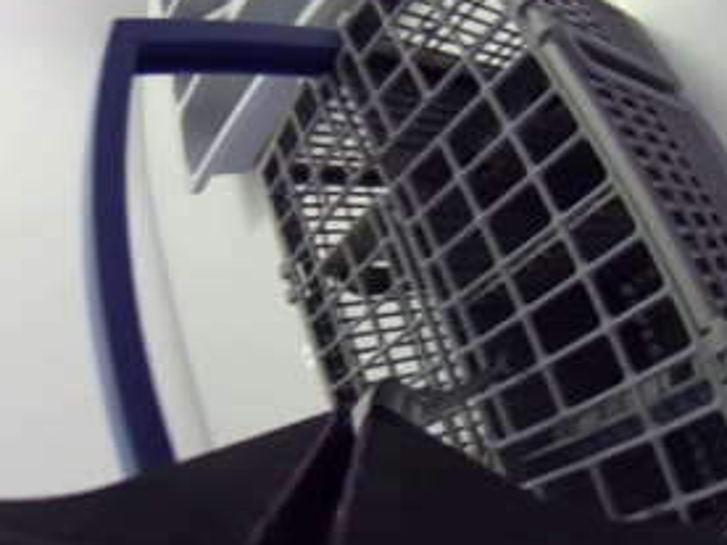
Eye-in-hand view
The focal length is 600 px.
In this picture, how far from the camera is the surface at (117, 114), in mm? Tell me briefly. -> The surface at (117, 114) is at a depth of 146 mm.
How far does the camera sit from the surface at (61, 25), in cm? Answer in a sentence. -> Relative to the camera, the surface at (61, 25) sits at a depth of 88.7 cm.
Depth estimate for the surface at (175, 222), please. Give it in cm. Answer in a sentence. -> The camera is separated from the surface at (175, 222) by 71.5 cm.
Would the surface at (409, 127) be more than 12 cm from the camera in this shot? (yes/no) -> Yes
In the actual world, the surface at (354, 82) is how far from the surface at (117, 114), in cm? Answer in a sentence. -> A straight line from the surface at (354, 82) to the surface at (117, 114) would be 9.0 cm long.
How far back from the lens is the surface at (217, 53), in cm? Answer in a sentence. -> The distance from the camera to the surface at (217, 53) is 18.5 cm.
